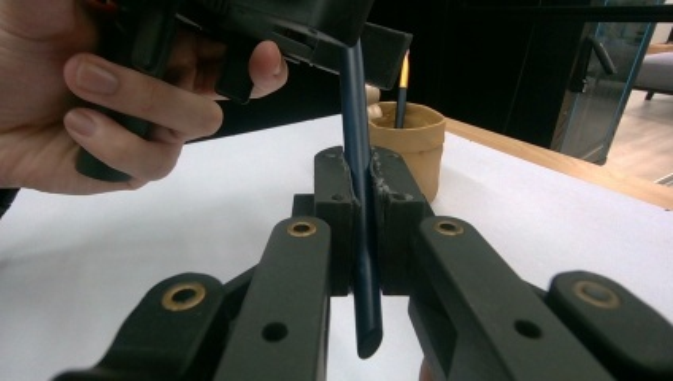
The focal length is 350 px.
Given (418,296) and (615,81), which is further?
(615,81)

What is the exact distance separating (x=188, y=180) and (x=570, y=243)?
0.351m

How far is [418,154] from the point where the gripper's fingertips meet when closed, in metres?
0.165

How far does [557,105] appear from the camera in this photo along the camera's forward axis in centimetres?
126.0

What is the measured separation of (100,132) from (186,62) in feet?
0.186

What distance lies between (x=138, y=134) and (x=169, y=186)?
0.211 metres

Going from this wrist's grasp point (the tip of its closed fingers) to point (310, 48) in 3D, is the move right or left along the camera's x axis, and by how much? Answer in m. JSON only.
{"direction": "left", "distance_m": 0.020}

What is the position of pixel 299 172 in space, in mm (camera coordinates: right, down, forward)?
(-39, -19, 373)

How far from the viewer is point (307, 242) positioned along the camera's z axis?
0.072 m

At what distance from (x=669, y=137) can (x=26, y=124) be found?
10.433 ft

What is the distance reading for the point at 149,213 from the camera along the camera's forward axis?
30.7cm

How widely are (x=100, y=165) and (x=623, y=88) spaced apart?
6.562ft

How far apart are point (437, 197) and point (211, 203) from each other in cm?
20.7

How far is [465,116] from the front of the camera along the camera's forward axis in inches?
55.70

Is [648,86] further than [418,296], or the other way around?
[648,86]

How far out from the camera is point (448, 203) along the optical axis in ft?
1.001

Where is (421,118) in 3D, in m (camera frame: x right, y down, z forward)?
(0.075, -0.063, 0.304)

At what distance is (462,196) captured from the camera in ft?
1.041

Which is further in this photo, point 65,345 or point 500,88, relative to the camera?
point 500,88

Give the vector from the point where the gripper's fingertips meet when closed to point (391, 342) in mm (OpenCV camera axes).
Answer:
(21, 75, 72)

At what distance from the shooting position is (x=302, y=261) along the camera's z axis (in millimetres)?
66

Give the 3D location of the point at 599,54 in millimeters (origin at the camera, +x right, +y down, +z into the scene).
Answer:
(893, -459, 1161)

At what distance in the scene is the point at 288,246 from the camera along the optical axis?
7.0cm

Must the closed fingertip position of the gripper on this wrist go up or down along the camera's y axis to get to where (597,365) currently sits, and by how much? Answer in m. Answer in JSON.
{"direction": "down", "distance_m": 0.016}

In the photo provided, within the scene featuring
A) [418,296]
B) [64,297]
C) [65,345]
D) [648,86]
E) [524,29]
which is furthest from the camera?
[648,86]

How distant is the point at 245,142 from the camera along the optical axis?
45.9cm

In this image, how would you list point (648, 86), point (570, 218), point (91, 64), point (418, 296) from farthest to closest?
1. point (648, 86)
2. point (570, 218)
3. point (91, 64)
4. point (418, 296)
